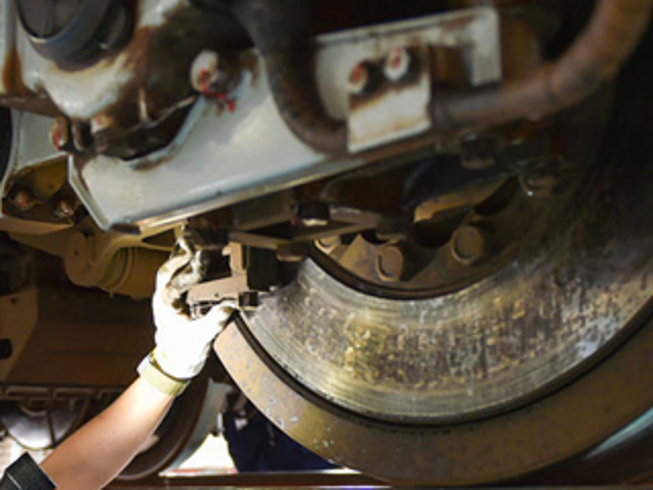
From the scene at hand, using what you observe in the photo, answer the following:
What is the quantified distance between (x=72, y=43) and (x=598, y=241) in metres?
0.67

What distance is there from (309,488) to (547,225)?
49 centimetres

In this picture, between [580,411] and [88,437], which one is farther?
[88,437]

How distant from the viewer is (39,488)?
1.75 metres

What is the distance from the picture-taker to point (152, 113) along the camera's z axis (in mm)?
1172

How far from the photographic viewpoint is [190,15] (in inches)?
43.6

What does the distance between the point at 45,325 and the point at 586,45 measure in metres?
2.33

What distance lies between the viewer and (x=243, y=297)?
1603 mm

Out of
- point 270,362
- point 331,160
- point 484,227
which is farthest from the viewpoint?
point 270,362

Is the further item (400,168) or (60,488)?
(60,488)

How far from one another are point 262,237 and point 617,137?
453mm

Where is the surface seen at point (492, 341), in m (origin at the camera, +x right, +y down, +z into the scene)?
(0.22, 0.13, 1.43)

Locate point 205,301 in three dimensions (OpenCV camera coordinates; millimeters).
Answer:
(-197, 91, 1717)

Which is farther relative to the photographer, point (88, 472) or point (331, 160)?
point (88, 472)

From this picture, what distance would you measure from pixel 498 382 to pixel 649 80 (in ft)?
1.35

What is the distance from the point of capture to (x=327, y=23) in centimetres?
121

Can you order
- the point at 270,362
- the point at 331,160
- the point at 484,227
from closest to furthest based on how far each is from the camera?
1. the point at 331,160
2. the point at 484,227
3. the point at 270,362

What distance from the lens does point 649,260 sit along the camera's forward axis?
1.29m

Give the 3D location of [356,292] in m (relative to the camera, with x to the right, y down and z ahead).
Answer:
(0.04, 0.07, 1.63)

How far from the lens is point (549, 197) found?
1.41 metres

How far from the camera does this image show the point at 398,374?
5.06 feet

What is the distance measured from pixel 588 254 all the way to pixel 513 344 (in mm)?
149

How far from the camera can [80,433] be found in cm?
195
